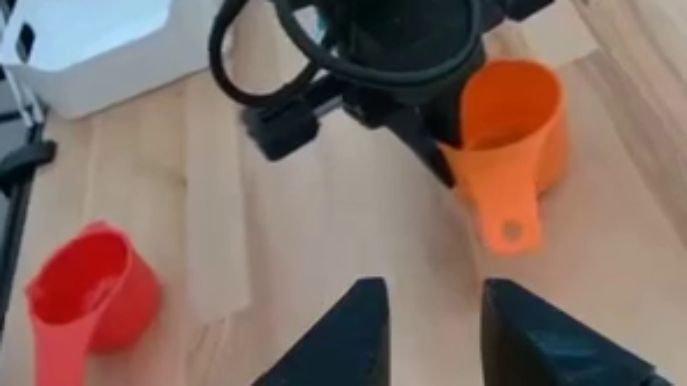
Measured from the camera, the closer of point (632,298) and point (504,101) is point (632,298).
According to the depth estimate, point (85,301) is 52.9 cm from the camera.
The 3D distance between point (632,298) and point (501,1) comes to 17.1 cm.
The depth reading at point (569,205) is 44.2 cm.
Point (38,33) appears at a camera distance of 71.2 cm.
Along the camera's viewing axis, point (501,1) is 39.9 cm out.
